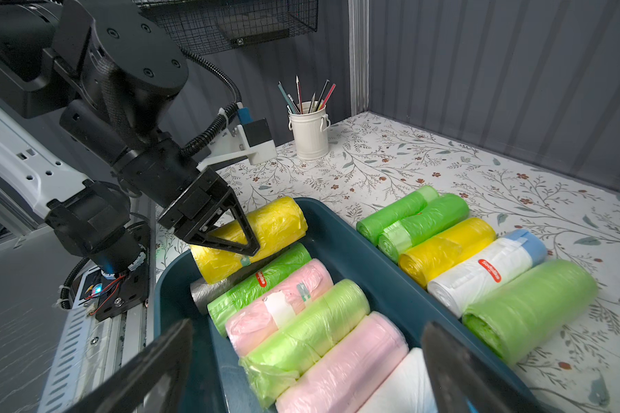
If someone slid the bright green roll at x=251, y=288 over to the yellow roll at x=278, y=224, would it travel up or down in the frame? Up
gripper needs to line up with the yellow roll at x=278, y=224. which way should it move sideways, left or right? Left
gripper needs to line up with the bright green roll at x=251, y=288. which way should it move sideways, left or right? Left
